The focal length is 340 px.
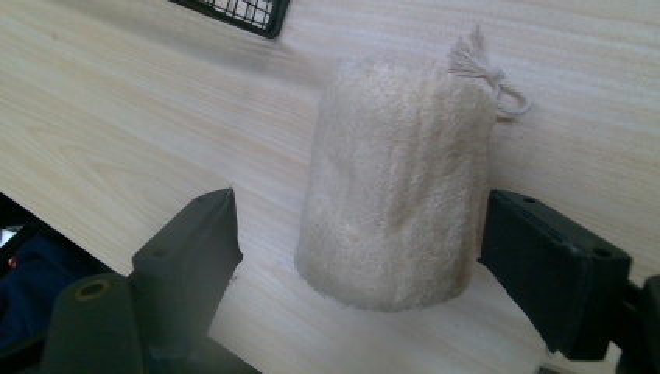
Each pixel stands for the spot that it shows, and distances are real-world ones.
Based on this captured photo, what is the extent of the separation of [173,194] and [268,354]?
0.388 ft

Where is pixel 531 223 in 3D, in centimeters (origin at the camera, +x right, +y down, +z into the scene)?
(4.6, 0.8, 7.6)

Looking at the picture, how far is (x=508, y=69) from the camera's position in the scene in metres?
0.136

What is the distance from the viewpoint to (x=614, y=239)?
5.15 inches

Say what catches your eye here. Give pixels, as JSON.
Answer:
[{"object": "cream loofah roll", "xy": [396, 183]}]

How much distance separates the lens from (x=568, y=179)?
0.439 ft

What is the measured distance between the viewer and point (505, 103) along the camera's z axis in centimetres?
13.9

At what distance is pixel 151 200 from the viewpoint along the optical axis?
9.01 inches

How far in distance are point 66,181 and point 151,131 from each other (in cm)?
10.8

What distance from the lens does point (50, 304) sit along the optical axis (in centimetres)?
34.2

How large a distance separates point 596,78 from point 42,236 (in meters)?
0.518

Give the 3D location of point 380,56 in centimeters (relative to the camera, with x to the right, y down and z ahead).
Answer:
(2.4, -6.0, 15.5)

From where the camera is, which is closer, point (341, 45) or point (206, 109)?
point (341, 45)

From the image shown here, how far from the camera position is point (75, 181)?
0.260m

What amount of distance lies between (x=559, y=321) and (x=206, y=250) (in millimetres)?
77

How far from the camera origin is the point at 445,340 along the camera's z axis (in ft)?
0.536

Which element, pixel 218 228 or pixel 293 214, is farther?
pixel 293 214

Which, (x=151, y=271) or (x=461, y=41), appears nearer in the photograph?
(x=151, y=271)
